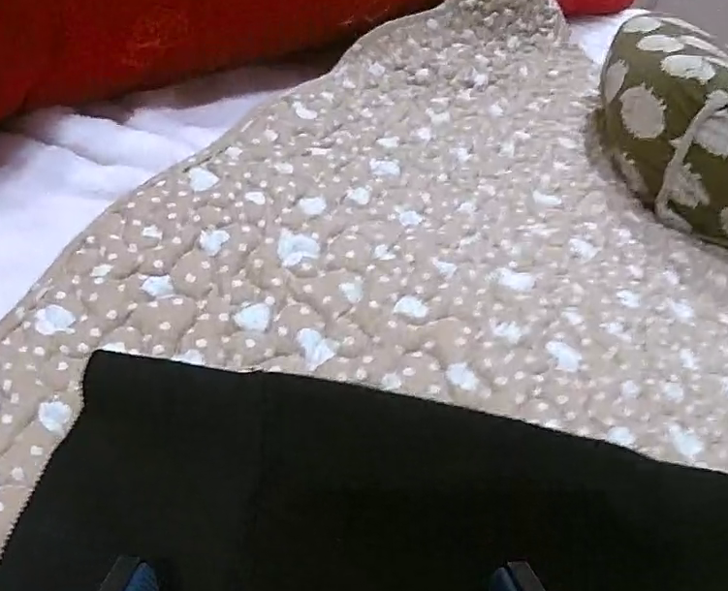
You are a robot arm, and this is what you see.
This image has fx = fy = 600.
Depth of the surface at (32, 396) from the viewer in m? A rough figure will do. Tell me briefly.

Approximately 0.16 meters.

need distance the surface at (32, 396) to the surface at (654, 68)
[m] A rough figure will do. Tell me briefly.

~0.38 meters

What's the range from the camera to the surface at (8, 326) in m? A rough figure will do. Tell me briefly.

The camera is 0.18 meters from the surface at (8, 326).

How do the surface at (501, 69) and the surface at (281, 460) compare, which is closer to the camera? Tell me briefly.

Should be the surface at (281, 460).

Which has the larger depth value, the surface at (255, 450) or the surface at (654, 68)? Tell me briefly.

The surface at (654, 68), it's more distant.

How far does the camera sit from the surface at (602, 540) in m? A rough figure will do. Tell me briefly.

Maybe 0.14 meters.

